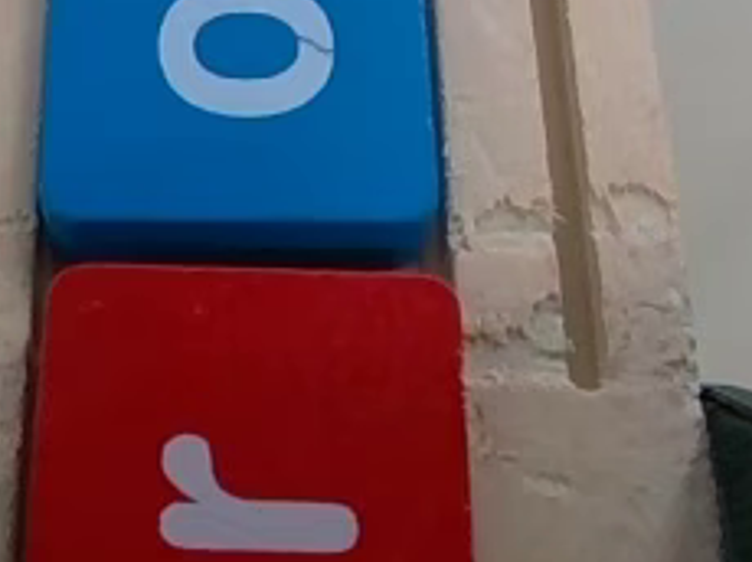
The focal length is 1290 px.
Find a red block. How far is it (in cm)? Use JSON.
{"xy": [250, 478], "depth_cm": 8.8}
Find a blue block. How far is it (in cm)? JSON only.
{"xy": [233, 63], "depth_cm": 10.2}
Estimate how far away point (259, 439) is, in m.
0.089
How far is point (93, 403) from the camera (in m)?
0.089
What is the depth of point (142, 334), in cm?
9.2
